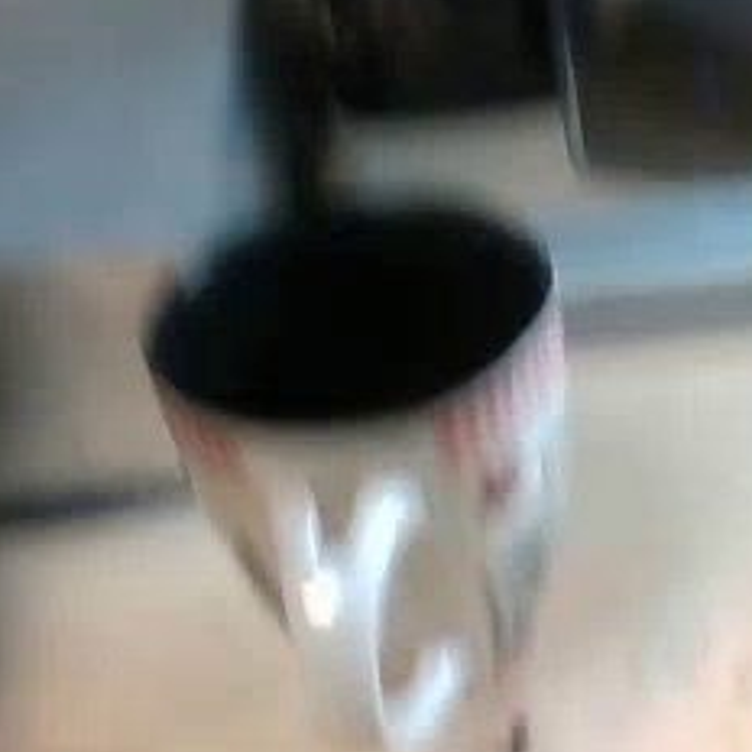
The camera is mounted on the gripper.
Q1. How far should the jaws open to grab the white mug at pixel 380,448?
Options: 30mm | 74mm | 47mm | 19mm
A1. 74mm

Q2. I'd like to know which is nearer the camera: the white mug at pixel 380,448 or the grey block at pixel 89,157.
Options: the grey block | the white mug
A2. the white mug

